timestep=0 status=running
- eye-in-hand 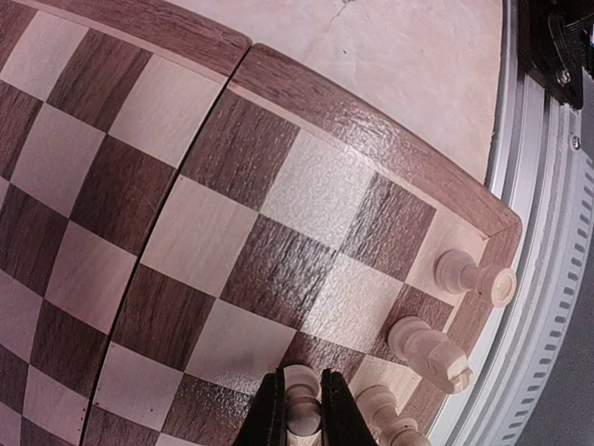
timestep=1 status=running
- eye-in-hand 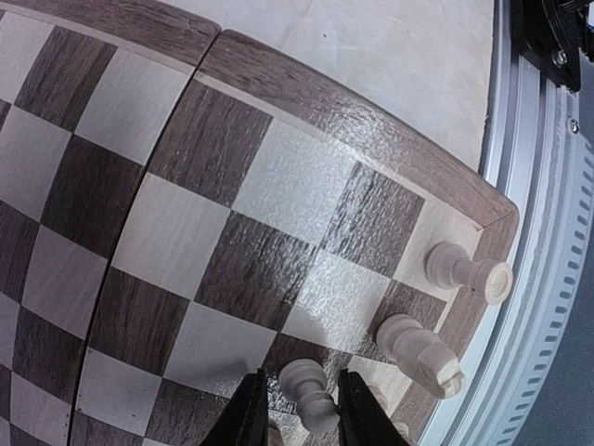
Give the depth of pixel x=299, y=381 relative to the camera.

9.8 cm

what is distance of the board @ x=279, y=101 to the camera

9.6 cm

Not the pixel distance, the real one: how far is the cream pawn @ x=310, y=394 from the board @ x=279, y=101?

8.9 cm

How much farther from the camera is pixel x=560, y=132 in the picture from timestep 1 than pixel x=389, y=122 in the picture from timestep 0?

4.9 cm

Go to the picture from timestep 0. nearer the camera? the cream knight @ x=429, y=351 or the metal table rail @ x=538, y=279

the cream knight

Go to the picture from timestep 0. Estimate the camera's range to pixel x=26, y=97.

8.2 cm

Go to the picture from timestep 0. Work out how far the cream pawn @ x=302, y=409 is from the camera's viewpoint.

8.3 cm

